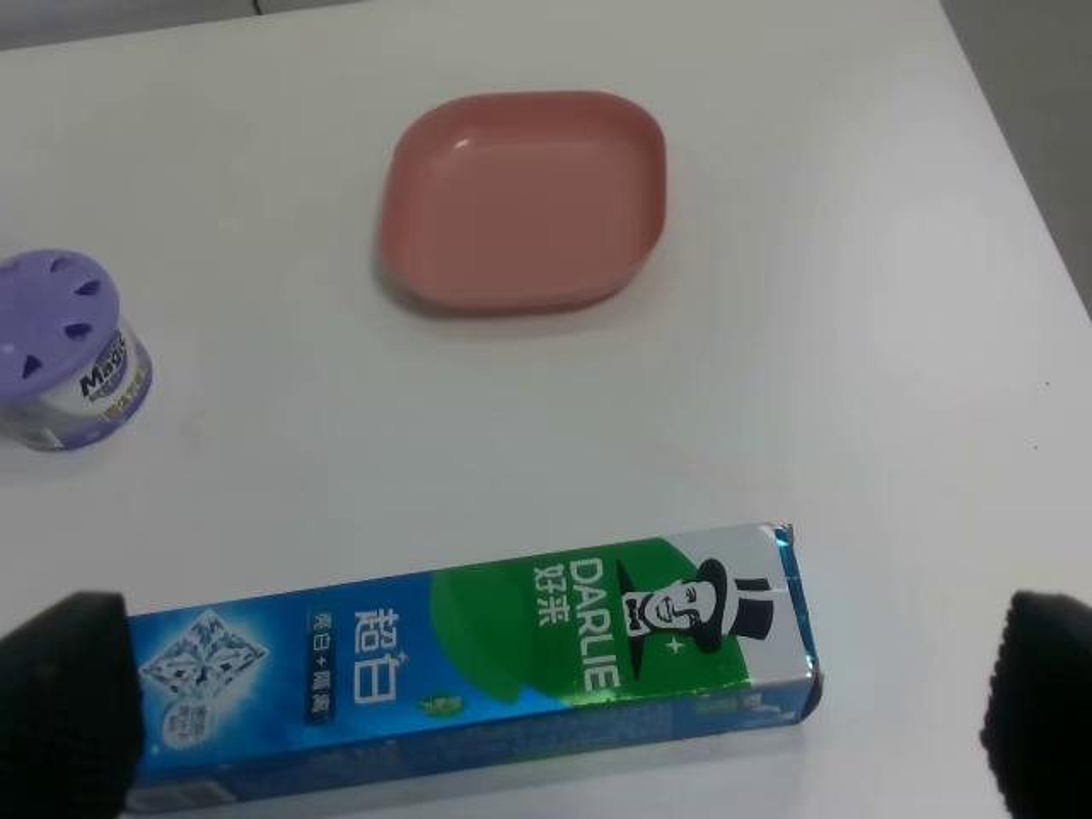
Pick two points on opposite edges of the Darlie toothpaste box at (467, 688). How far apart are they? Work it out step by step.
Actual size ≈ 6.8 cm
Edge pixels: (450, 568), (479, 767)
Apparent size = √((479 − 450)² + (767 − 568)²) = 201 px
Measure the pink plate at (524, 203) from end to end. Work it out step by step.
Actual size ≈ 14.0 cm
Edge pixels: (383, 203), (666, 203)
Apparent size = 666 − 383 = 283 px
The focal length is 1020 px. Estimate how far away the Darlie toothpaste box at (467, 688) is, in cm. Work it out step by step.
Depth = focal length × actual size ÷ apparent size = 1020 × 6.8 ÷ 201 = 34.5 cm
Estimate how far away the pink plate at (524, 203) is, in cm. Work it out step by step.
Depth = focal length × actual size ÷ apparent size = 1020 × 14.0 ÷ 283 = 50.5 cm
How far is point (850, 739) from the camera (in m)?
0.355
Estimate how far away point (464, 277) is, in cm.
49.5
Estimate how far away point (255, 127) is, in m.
0.583
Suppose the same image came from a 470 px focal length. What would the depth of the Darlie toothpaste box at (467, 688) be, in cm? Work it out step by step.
Depth = focal length × actual size ÷ apparent size = 470 × 6.8 ÷ 201 = 15.9 cm
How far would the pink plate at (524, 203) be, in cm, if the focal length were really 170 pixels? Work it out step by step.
Depth = focal length × actual size ÷ apparent size = 170 × 14.0 ÷ 283 = 8.4 cm
